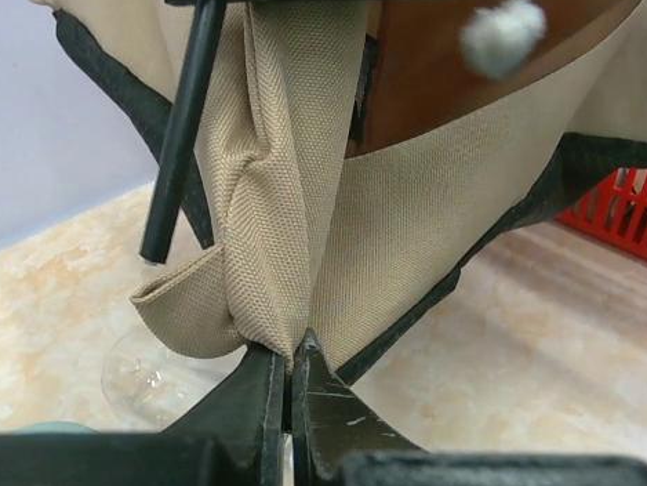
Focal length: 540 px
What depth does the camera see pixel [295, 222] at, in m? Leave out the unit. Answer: 0.118
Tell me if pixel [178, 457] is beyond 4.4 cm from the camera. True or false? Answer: False.
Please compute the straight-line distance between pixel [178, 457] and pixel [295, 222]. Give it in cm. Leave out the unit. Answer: 8.7
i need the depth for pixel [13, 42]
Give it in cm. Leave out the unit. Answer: 56.6
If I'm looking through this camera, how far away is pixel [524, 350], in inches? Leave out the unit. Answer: 17.6
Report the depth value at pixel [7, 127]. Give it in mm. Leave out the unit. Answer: 593
